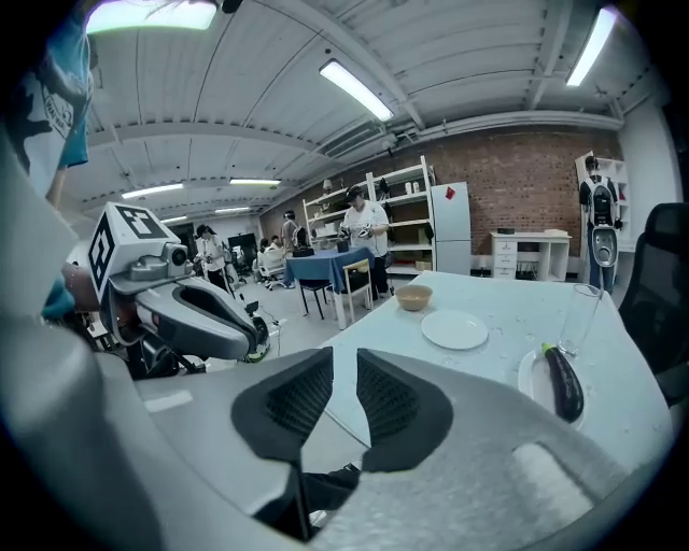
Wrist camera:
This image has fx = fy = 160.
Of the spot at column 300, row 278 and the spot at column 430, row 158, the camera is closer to the spot at column 300, row 278.
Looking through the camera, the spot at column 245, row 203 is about 17.0 feet away.
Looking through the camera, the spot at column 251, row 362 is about 4.0 feet away.
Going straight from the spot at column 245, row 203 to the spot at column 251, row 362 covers 19.0 feet.
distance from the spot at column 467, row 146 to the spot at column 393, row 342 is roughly 11.1 feet
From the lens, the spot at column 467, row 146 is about 6.4 feet away.
